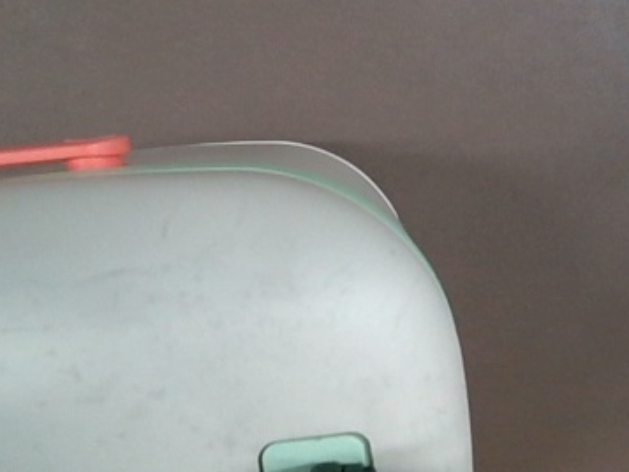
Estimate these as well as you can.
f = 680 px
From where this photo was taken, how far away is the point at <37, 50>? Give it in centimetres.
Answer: That's 31.8 centimetres.
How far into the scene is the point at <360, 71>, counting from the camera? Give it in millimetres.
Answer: I'd estimate 313 millimetres.
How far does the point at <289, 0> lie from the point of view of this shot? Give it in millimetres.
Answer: Approximately 308 millimetres.
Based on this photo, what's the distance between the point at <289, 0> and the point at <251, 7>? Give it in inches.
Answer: They're about 0.7 inches apart.
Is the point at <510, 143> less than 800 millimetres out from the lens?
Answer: Yes.
